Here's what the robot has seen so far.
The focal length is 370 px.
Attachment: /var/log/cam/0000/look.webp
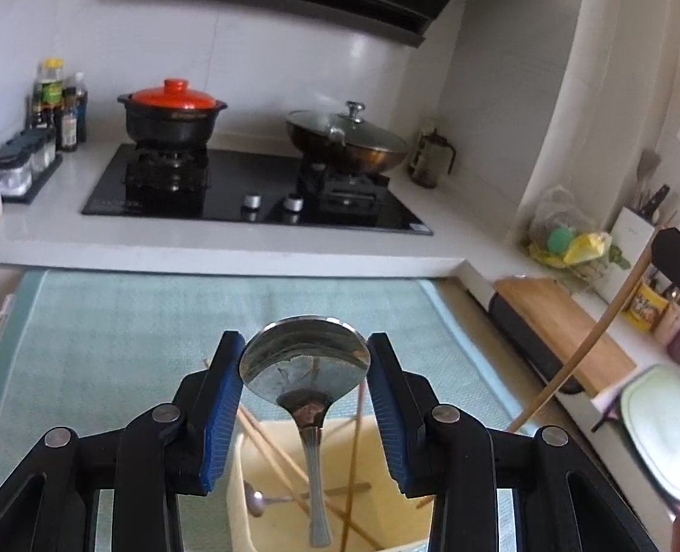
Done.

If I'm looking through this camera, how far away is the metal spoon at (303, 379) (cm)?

11.1 centimeters.

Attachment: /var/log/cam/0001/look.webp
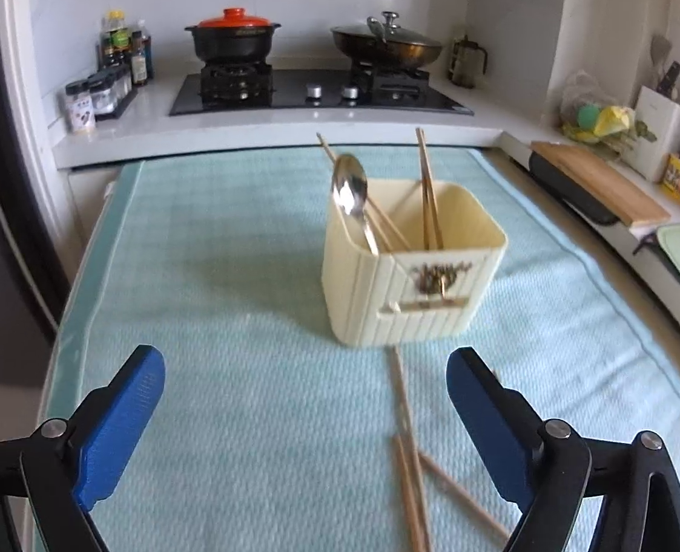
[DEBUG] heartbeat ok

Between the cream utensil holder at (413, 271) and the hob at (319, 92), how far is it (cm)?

Somewhere around 63.2 centimeters.

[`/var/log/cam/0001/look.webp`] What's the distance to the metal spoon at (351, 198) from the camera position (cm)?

Looks like 36.6 centimeters.

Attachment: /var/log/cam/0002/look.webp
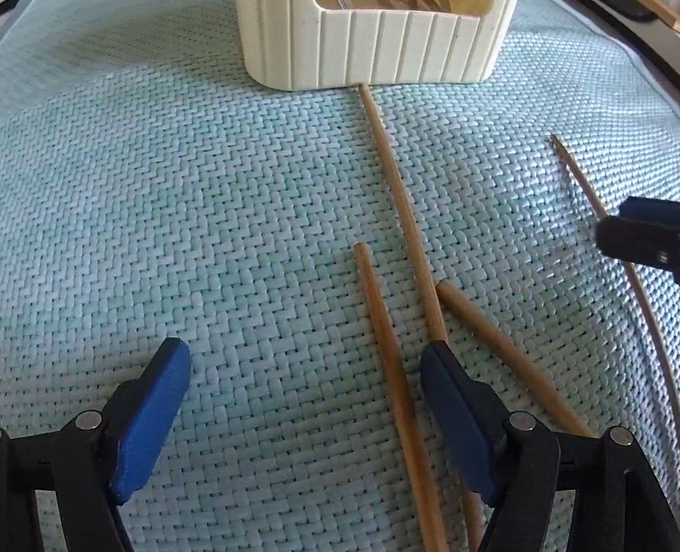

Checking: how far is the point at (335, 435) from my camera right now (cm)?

Depth: 11.1 centimeters.

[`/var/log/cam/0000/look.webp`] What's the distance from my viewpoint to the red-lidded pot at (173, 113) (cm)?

I'd estimate 63.0 centimeters.

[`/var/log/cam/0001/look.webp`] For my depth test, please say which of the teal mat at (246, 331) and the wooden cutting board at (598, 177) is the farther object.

I'd go with the wooden cutting board.

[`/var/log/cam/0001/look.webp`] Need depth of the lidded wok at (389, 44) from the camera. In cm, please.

Approximately 77.4 centimeters.

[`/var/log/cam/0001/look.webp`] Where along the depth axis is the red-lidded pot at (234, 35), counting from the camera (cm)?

Looks like 71.8 centimeters.

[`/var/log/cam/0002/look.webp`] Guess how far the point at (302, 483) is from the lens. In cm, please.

It's 10.3 centimeters away.

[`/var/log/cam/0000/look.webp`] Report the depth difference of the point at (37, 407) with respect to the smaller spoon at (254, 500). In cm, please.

5.0 centimeters.

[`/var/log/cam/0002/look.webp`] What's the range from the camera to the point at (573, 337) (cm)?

It's about 13.1 centimeters away.

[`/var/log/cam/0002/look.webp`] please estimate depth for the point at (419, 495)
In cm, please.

Somewhere near 10.2 centimeters.

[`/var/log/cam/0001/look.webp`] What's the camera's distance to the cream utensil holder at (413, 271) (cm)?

That's 31.4 centimeters.

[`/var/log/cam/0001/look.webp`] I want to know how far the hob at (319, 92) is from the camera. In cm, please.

78.1 centimeters, roughly.

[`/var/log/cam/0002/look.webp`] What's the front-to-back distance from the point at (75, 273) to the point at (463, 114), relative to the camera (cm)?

Just about 5.6 centimeters.

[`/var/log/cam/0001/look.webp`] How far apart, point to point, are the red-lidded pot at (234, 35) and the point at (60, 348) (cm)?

My estimate is 76.4 centimeters.

